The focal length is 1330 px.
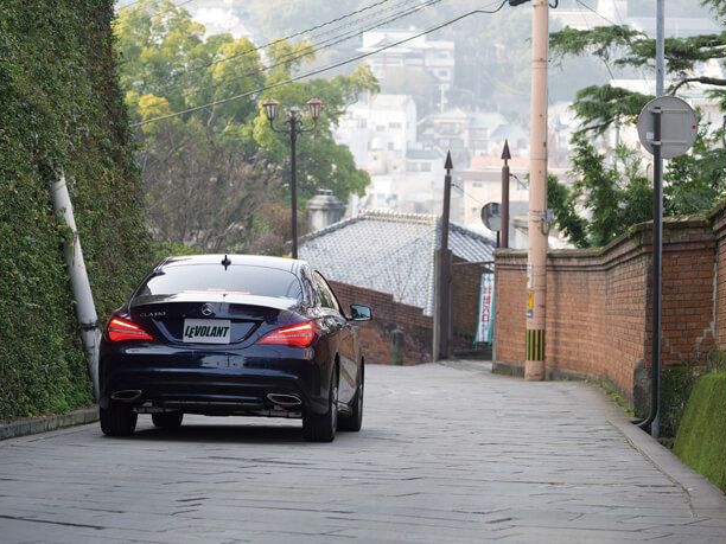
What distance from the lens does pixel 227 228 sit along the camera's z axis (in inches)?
2054

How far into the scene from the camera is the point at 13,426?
10253 mm

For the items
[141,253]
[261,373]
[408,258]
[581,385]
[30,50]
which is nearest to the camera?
[261,373]

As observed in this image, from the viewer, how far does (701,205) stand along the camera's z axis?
24.3m

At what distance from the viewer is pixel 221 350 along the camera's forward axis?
9926 millimetres

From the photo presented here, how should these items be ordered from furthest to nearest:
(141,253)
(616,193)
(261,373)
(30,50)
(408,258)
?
(408,258) > (616,193) > (141,253) > (30,50) > (261,373)

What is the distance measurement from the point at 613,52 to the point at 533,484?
73.5 feet

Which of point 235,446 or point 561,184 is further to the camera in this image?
point 561,184

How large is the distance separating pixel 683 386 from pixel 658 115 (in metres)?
2.61

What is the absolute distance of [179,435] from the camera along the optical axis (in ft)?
35.9

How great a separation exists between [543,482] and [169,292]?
143 inches

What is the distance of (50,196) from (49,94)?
0.98 meters

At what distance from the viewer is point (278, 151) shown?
79521 millimetres

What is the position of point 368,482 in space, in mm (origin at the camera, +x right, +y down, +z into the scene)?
(32, 1262, 7965)

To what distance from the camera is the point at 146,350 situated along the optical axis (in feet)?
32.9

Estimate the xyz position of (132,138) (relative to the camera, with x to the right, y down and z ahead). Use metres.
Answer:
(-2.79, -1.62, 16.15)

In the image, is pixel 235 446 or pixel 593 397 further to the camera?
pixel 593 397

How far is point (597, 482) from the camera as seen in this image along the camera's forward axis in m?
8.31

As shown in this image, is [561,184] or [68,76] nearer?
[68,76]

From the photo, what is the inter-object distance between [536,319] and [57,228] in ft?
41.7

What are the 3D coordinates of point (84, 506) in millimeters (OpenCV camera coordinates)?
(-1417, 1197, 6799)

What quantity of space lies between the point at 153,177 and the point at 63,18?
125 feet

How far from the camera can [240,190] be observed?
52989 mm
